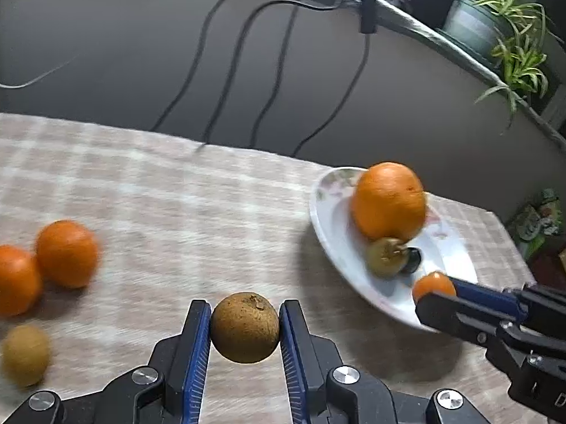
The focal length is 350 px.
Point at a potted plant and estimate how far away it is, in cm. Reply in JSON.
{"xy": [487, 13], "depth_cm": 40.3}
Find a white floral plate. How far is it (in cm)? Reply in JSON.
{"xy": [440, 245], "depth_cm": 30.1}
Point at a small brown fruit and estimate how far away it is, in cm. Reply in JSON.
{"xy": [244, 331], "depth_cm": 10.6}
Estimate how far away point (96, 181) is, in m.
0.239
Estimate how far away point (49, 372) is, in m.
0.141
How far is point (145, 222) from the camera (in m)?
0.229
